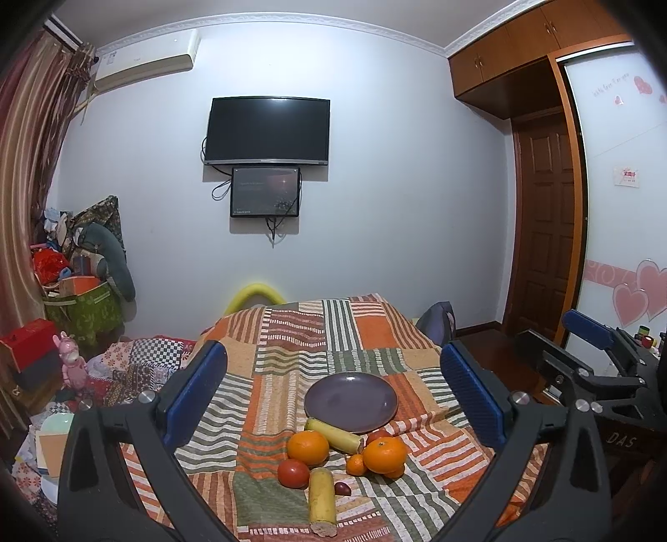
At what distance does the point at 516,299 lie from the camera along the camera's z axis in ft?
6.181

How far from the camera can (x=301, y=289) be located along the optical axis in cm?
159.9

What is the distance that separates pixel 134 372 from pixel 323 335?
29.26 inches

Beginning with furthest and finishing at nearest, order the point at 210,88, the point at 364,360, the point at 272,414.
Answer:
the point at 210,88 > the point at 364,360 > the point at 272,414

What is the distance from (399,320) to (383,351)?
0.212m

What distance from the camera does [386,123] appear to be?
1.529 meters

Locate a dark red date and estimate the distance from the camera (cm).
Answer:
(342, 488), 26.2 cm

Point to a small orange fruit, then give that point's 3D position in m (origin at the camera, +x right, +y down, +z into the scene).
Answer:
(356, 465), at (0.032, 0.294, 0.300)

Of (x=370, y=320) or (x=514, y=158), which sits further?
(x=514, y=158)

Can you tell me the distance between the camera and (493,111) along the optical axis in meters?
1.650

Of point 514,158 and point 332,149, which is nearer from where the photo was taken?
point 332,149

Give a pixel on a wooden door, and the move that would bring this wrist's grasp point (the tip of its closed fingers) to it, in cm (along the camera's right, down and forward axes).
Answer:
[546, 234], offset (173.5, -32.3, 142.0)

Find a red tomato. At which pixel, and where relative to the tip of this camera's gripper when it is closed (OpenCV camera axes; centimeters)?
[293,473], offset (-5.8, 25.5, 14.4)

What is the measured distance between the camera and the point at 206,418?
0.386 meters

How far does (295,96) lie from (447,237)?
4.846ft

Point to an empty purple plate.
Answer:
(350, 401)

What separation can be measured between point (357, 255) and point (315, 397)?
1221mm

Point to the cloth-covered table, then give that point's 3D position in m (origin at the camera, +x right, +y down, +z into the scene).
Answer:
(292, 334), at (-0.125, 0.191, 0.733)

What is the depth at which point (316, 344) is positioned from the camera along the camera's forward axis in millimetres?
729

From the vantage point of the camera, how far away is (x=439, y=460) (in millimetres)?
303

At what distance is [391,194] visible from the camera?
1.632 m

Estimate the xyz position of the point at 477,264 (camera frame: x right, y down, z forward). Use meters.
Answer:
(1.209, -0.044, 1.933)

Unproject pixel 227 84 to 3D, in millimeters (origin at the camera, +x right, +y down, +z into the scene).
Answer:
(-688, -1190, 1226)
